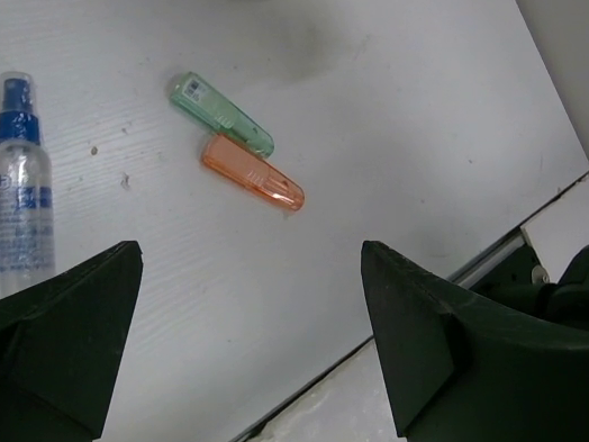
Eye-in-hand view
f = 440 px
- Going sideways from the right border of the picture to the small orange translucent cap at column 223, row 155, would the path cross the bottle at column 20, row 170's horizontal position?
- No
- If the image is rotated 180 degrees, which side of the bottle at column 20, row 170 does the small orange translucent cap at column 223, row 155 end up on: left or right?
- Left
